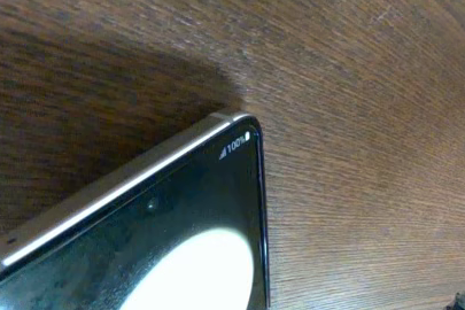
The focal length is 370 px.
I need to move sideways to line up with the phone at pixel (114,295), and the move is 3.2 centimetres to the left.
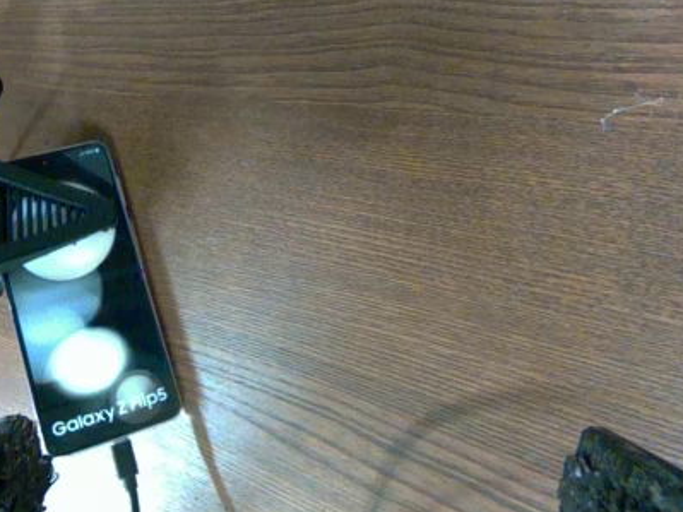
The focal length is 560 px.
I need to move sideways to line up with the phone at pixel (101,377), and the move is 11.7 centimetres to the left.
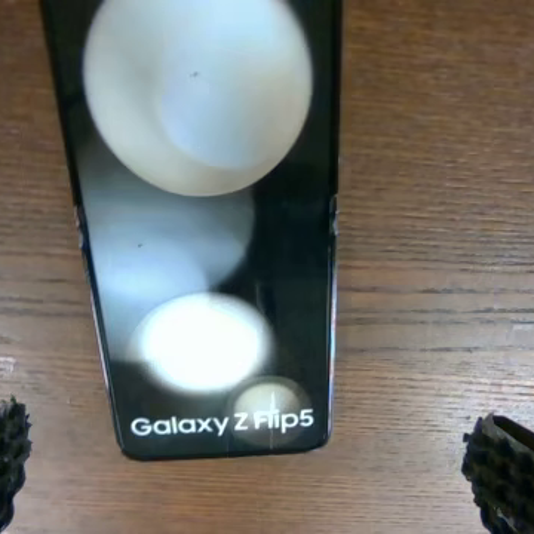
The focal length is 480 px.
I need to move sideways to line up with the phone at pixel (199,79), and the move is 1.3 centimetres to the left.
